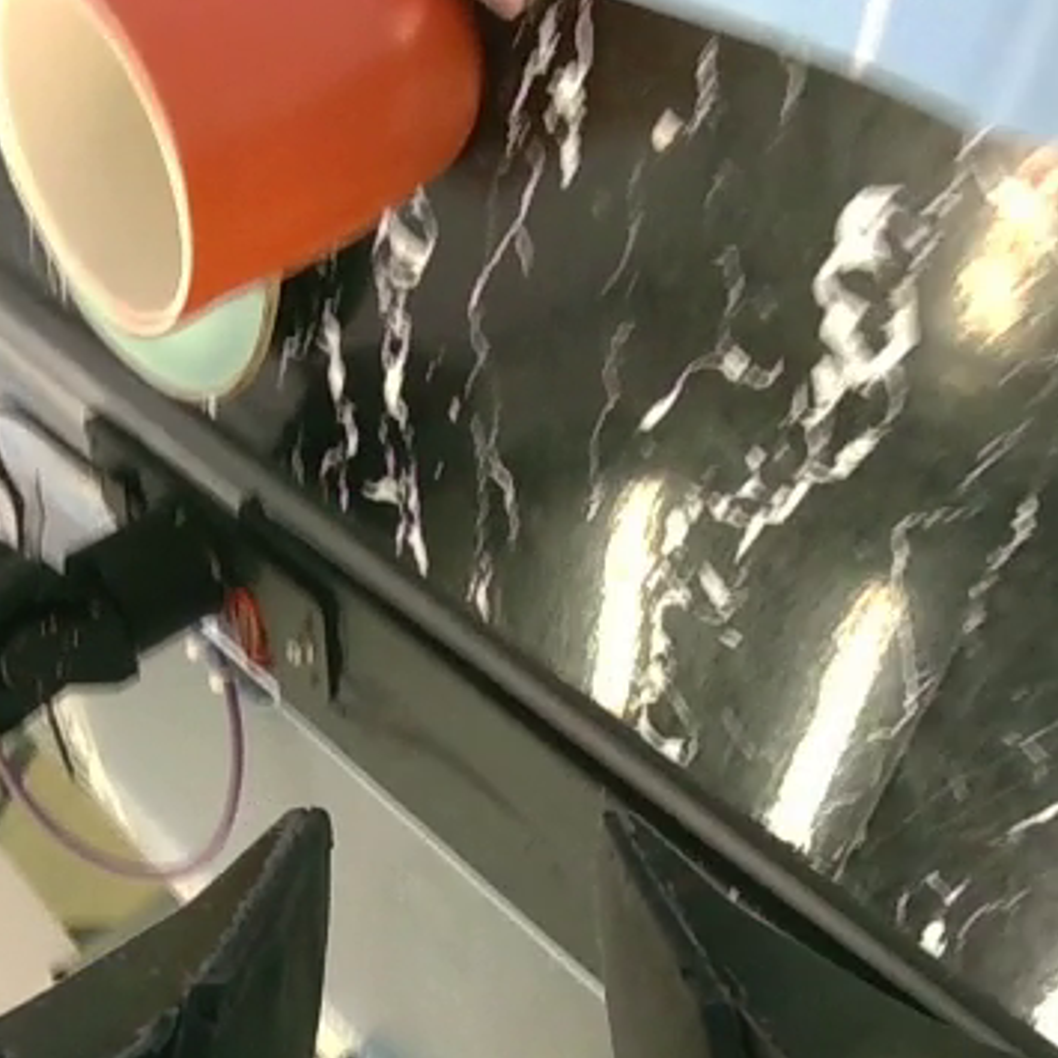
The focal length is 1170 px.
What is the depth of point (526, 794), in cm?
48.5
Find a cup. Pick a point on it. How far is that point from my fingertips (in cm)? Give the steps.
Where the fingertips would meet: pixel (459, 823), depth ≈ 14.9 cm
Cup: pixel (219, 108), depth ≈ 24.8 cm
Ahead = object depth − fingertip depth = 24.8 − 14.9 = 9.9 cm
Right of the fingertips ≈ -5.3 cm
Down from the fingertips ≈ -14.0 cm
Total distance = √(ahead² + right² + down²) = √(9.9² + (-5.3)² + (-14.0)²) = 17.9 cm
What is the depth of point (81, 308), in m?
0.57
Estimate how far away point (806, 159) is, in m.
0.25
